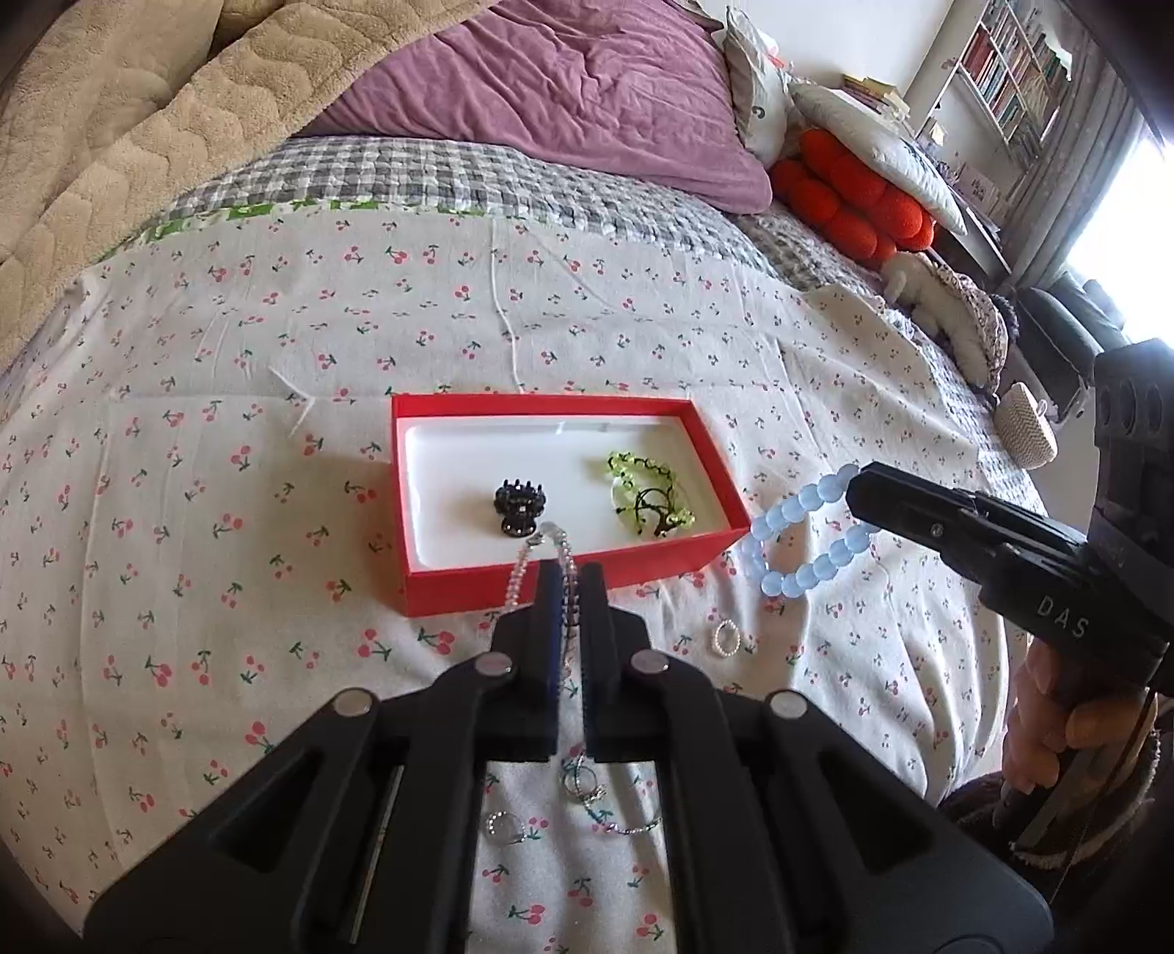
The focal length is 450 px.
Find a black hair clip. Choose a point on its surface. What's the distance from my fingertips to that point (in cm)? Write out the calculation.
Where the fingertips would meet: at (567, 580), depth: about 13.1 cm
Black hair clip: at (519, 505), depth: about 20.1 cm
Ahead = object depth - fingertip depth = 20.1 - 13.1 = 7.0 cm
Right of the fingertips: about -2.1 cm
Down from the fingertips: about -1.6 cm
Total distance = sqrt(ahead^2 + right^2 + down^2) = sqrt(7.0^2 + (-2.1)^2 + (-1.6)^2) = 7.5 cm
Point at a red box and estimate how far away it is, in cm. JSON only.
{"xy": [467, 588], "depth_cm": 18.1}
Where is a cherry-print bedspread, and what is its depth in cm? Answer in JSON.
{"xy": [197, 511], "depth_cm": 18.0}
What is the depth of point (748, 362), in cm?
40.2
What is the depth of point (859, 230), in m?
0.708
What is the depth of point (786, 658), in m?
0.233
